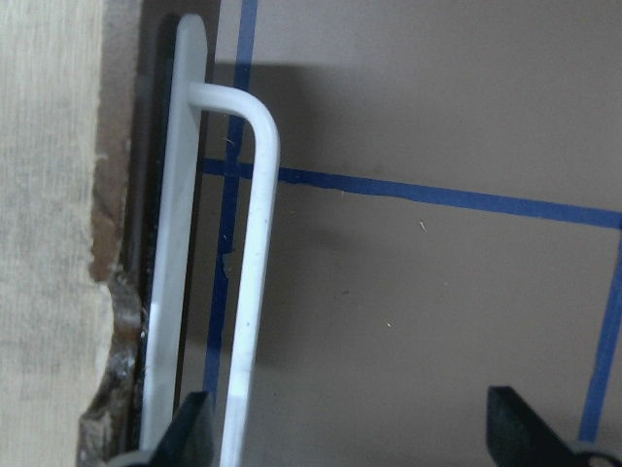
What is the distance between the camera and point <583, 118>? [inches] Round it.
Maybe 10 in.
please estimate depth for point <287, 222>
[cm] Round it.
Point <287, 222> sits about 28 cm away.
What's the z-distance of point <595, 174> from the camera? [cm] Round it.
Maybe 26 cm.
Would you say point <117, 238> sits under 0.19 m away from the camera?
yes
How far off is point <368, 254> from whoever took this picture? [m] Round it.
It's roughly 0.28 m from the lens.
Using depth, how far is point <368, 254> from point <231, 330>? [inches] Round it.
4 in
